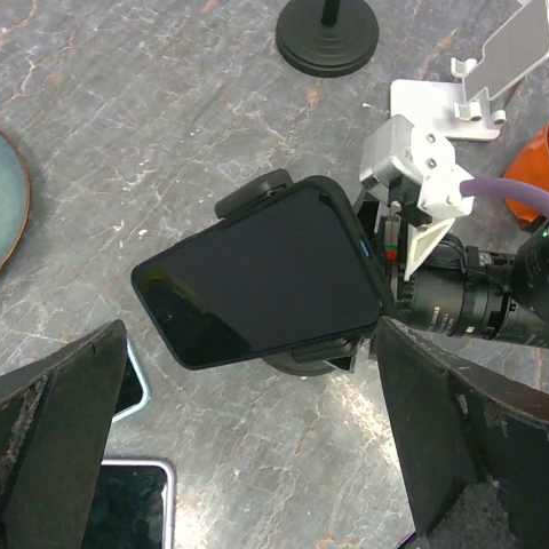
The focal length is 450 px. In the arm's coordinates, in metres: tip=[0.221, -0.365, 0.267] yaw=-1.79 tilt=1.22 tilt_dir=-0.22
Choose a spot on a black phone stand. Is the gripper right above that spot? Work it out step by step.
Black phone stand: at (316, 359)
Spot straight below the gripper: (255, 394)
Offset right in the image ≈ 0.034 m
Offset up in the image ≈ 0.007 m
Image right, in the arm's axes = (cos(yaw), sin(yaw)) = (cos(-1.79), sin(-1.79)) = (-0.217, -0.976)
Image up, in the arm's axes = (-sin(yaw), cos(yaw)) = (0.976, -0.217)
Move = offset right × image right + offset up × image up = 0.034 × (-0.217, -0.976) + 0.007 × (0.976, -0.217) = (-0.001, -0.035) m
New position = tip + move = (0.221, -0.365) + (-0.001, -0.035) = (0.220, -0.400) m
Length of the move = √((-0.001)² + (-0.035)²) = 0.035 m
Lined up (within 0.02 m)? 0.035 ≥ 0.02, so no
